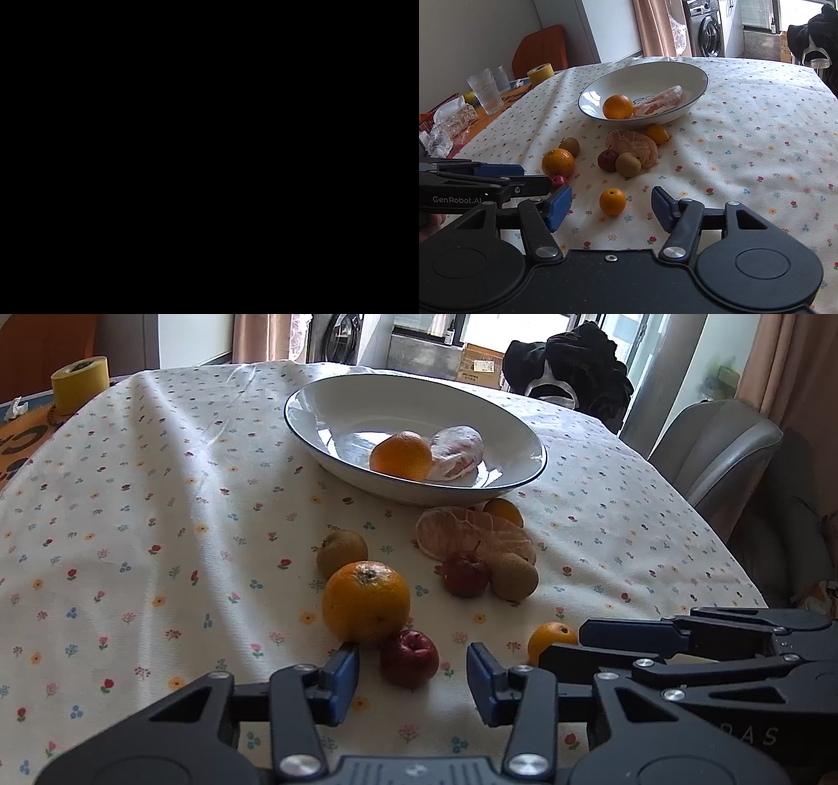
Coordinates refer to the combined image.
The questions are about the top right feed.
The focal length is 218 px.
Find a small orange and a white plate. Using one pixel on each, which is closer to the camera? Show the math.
Small orange: at (613, 201), depth ≈ 18.9 cm
White plate: at (634, 81), depth ≈ 40.1 cm
Comparison: 18.9 < 40.1
Closer to the camera: small orange
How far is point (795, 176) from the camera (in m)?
0.160
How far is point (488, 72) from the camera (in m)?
0.514
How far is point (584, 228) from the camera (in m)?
0.193
